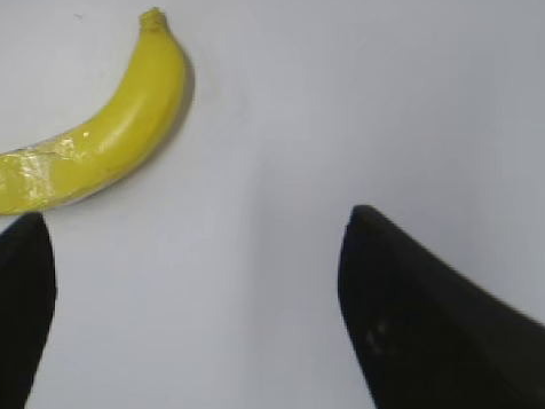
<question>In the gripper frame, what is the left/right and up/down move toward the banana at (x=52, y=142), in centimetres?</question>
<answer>Move 7.1 centimetres to the left and 4.5 centimetres down.</answer>
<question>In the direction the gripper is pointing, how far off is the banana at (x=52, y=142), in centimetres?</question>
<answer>15.9 centimetres or so.</answer>
